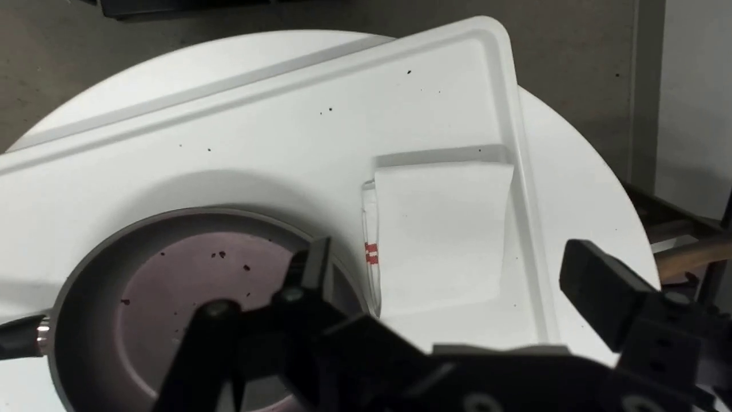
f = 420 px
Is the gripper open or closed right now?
Open

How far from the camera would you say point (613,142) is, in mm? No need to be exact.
1373

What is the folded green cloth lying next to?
The cloth is white, and it's next to the pan.

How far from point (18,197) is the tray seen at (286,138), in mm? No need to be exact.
268

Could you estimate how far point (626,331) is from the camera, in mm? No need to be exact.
126

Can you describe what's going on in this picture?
A black gripper reaches over a round white table that holds a large white tray. A dark pan and a folded white cloth are on the tray, with small dark bits scattered in the pan and on the tray. Part of a wooden object shows at the right edge.

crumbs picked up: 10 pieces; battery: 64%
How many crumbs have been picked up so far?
10 pieces

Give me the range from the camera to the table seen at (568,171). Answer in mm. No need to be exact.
463

